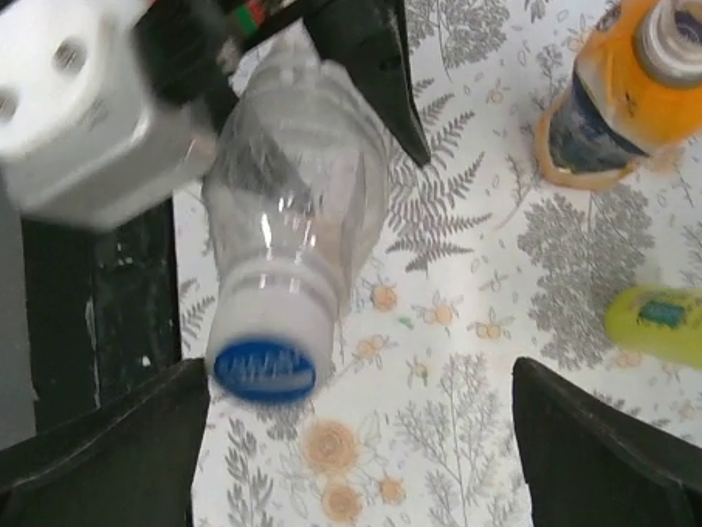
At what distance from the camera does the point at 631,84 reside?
0.797 feet

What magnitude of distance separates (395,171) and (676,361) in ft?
0.725

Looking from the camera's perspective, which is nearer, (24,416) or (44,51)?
(44,51)

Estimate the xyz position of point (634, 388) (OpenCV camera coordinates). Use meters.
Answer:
(0.195, 0.086, 0.408)

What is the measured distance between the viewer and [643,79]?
23.7 cm

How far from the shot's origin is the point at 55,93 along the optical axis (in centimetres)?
12.5

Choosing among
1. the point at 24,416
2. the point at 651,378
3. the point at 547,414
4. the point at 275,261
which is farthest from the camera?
the point at 24,416

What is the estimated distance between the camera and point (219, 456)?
452 millimetres

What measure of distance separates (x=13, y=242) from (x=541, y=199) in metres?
0.403

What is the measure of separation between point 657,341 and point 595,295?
97 millimetres

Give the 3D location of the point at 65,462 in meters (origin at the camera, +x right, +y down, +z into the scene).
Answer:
(-0.039, 0.027, 0.083)

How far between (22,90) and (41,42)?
0.035 ft

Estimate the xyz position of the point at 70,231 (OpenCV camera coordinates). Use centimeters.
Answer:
(-21.7, -2.4, 47.5)

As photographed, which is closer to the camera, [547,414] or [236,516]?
[547,414]

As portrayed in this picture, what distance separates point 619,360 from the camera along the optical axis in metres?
0.410

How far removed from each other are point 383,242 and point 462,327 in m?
0.082

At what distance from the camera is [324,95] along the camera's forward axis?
7.92 inches

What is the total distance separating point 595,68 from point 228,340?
0.667 feet

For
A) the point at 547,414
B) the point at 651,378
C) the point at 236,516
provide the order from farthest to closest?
the point at 236,516 > the point at 651,378 > the point at 547,414

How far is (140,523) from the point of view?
102 millimetres

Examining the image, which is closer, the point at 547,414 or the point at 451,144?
the point at 547,414

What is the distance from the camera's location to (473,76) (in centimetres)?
43.1

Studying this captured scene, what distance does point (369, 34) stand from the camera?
0.166 m
